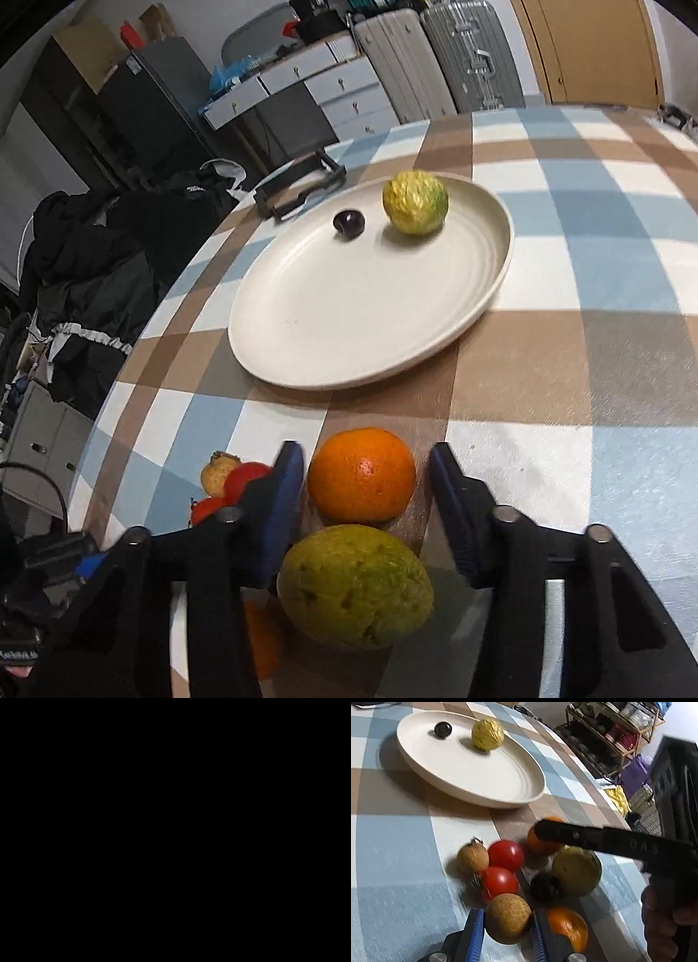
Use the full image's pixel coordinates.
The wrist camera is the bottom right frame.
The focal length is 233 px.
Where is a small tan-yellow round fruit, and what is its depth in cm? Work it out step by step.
Position in the image: (507, 918)
Edges: (508, 893), (508, 944)
Size in the image = 944 - 893 = 51 px
Physical size ≈ 2.7 cm
Depth = focal length × physical size / size in the image = 233 × 2.7 / 51 = 12.3 cm
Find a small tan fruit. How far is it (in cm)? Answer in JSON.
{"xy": [472, 859], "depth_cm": 16.5}
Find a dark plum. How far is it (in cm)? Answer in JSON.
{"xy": [544, 886], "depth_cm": 19.0}
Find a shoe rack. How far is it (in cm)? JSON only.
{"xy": [620, 712], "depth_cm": 128.6}
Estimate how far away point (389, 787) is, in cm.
19.1
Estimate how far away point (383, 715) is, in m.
0.26
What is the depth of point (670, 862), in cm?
12.8
